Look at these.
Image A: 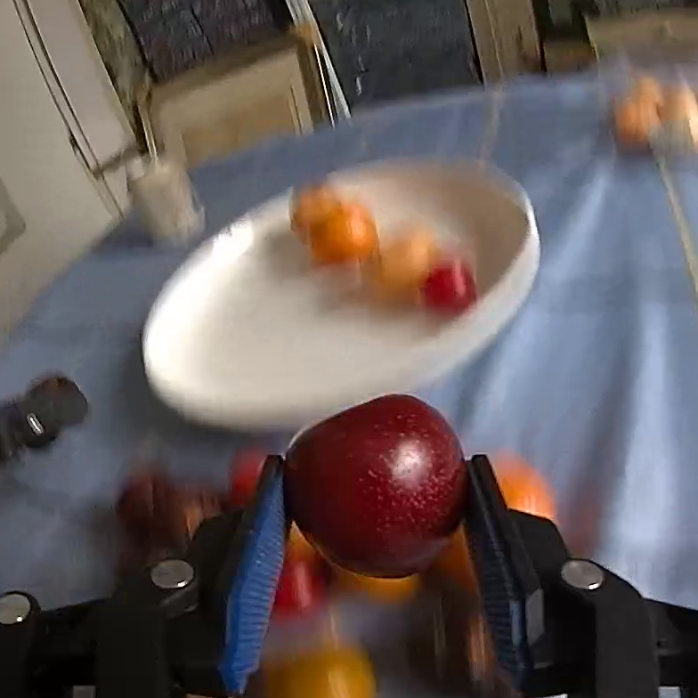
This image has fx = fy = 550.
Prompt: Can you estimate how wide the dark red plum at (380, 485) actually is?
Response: approx. 0.038 metres

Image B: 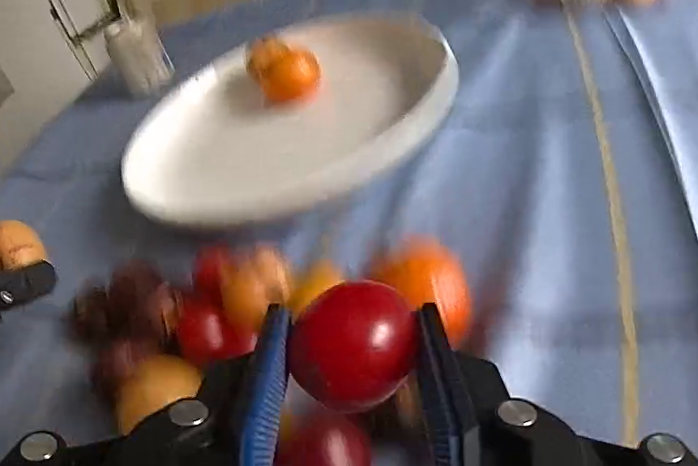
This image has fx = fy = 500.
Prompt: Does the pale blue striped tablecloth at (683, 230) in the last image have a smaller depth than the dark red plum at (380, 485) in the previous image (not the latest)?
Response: no

